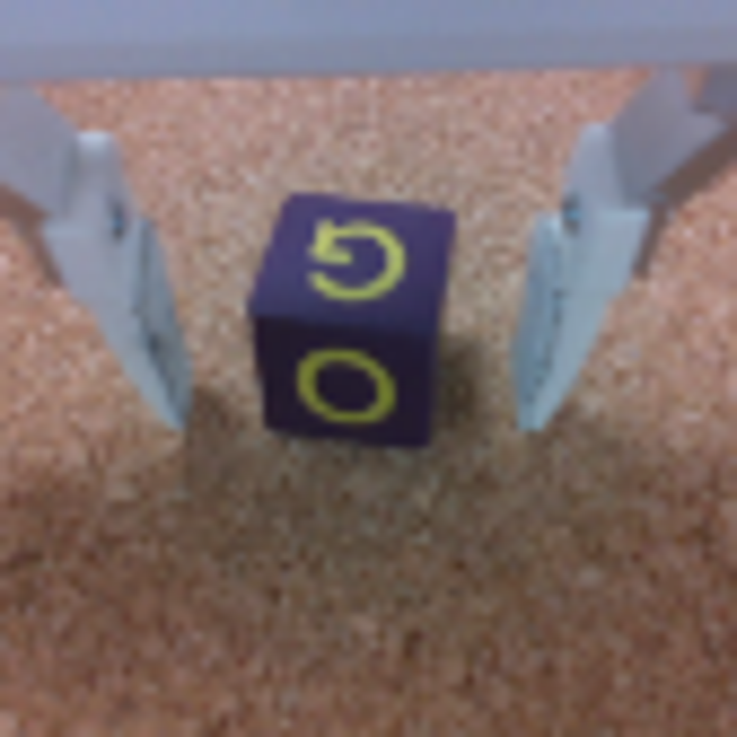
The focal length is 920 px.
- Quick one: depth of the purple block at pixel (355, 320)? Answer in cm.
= 16.3
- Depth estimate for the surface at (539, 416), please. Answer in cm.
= 18.2
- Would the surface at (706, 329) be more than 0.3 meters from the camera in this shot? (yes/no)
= No
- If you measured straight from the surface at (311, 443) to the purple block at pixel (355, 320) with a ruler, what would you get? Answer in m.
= 0.036
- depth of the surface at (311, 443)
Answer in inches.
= 7.4
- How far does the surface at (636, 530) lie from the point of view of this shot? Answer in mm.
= 175
